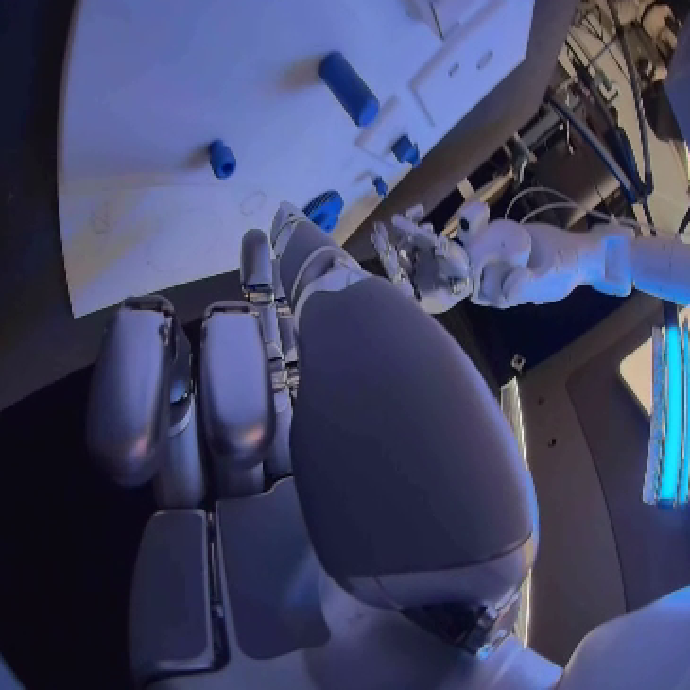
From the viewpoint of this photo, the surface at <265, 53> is 88 mm away.
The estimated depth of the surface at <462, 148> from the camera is 392 mm.
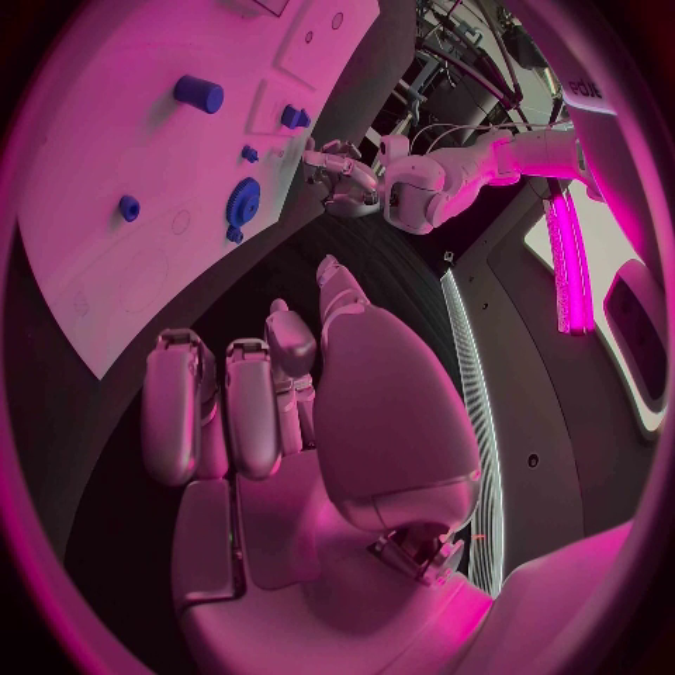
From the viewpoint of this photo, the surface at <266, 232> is 383 mm away.
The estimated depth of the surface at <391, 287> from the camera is 1470 mm.
